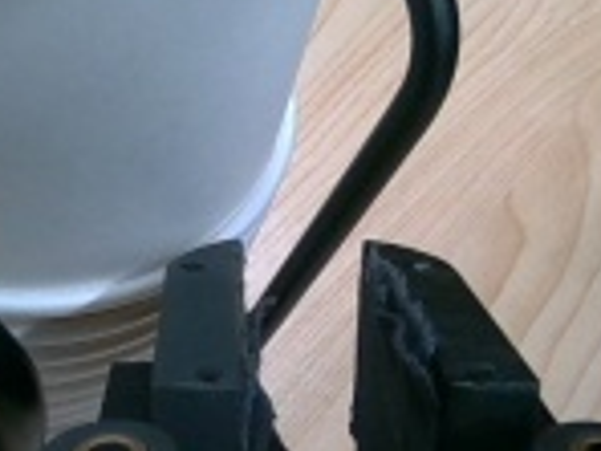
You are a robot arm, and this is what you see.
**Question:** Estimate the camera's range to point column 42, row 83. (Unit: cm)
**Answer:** 6.6 cm

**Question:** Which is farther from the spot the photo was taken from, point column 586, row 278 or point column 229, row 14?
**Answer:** point column 586, row 278

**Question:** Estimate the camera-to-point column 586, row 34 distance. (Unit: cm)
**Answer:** 35.2 cm

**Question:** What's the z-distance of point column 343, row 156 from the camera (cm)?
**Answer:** 27.5 cm

